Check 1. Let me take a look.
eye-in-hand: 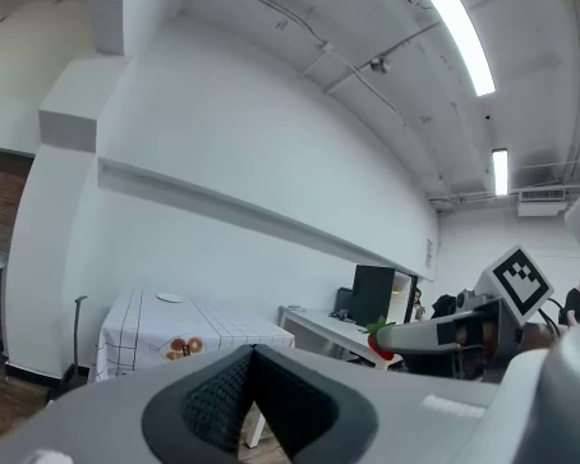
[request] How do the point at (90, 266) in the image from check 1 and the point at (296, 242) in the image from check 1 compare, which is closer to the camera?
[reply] point at (90, 266) in the image from check 1
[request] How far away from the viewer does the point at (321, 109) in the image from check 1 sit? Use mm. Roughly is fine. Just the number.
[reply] 1980
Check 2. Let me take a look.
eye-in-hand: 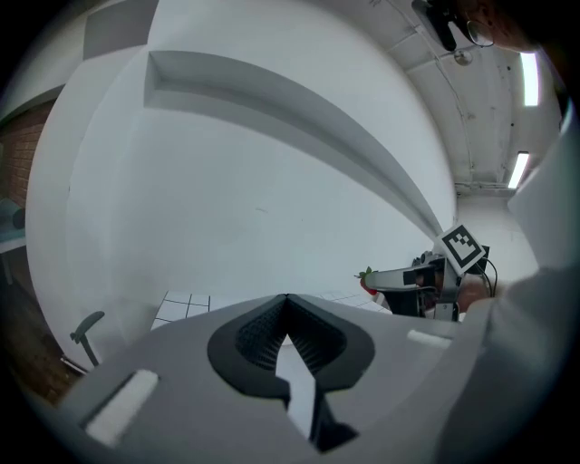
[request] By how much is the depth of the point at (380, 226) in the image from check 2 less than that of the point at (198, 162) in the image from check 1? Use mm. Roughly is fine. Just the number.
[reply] 336
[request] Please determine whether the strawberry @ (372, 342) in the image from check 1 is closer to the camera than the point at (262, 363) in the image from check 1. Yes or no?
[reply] no
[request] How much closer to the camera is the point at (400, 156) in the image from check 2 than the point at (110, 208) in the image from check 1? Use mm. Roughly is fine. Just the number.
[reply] 312
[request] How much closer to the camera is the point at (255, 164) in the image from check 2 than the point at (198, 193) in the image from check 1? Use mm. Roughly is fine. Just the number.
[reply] 800
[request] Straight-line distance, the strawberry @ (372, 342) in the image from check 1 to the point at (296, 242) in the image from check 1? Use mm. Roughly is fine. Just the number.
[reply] 1563
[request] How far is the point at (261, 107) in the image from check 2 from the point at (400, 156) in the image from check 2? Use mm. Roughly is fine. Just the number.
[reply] 738
